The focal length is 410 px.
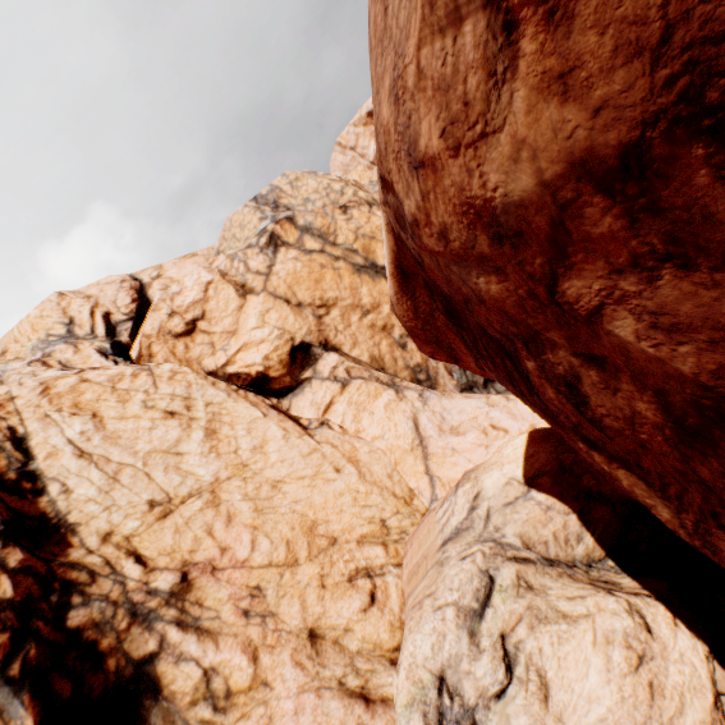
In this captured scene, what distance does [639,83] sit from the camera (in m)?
1.31

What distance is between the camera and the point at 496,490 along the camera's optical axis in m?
11.6

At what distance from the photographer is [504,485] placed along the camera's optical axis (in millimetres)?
11652

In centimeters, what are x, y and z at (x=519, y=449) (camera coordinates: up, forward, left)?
(-254, 1217, -462)

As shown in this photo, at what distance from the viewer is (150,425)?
17559 mm

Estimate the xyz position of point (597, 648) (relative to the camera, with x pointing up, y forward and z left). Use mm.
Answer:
(-5882, 8627, -4834)

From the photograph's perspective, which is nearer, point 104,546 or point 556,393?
point 556,393

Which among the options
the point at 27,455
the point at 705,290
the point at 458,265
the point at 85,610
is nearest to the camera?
the point at 705,290

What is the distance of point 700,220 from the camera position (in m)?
1.48

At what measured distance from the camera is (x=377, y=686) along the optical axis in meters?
11.1

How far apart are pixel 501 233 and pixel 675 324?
94 centimetres

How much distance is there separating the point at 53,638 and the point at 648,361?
46.7ft

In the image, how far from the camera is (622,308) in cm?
206

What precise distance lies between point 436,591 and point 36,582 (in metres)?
10.5

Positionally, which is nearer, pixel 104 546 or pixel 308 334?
pixel 104 546

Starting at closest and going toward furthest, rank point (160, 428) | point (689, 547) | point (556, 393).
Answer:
point (556, 393), point (689, 547), point (160, 428)

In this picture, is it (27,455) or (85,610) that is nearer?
(85,610)

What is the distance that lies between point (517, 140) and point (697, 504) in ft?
10.1

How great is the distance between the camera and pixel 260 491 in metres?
16.3

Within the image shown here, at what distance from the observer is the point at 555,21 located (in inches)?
55.6

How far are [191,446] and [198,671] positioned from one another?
8.16 metres

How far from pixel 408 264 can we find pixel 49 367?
2146cm

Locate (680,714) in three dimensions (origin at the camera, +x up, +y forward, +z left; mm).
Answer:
(-6969, 8375, -6314)
